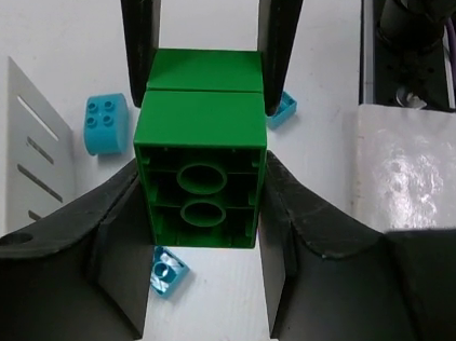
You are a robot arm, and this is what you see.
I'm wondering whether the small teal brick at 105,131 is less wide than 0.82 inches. No
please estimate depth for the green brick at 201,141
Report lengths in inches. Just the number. 4.0
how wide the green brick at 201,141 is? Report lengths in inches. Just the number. 1.3
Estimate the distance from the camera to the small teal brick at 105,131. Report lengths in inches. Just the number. 15.7
